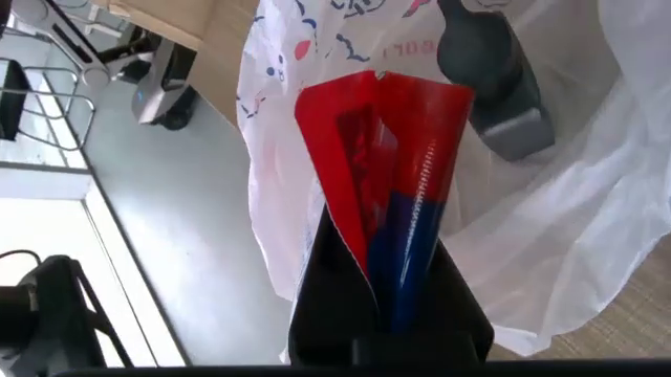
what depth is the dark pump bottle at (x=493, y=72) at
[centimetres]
14.6 centimetres
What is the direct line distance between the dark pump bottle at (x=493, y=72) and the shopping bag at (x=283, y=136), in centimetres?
12.3 centimetres
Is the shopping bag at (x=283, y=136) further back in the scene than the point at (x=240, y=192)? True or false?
false
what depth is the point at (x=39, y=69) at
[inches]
106.1 inches
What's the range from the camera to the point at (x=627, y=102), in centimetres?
17.4 centimetres
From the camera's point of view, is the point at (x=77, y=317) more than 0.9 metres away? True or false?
false
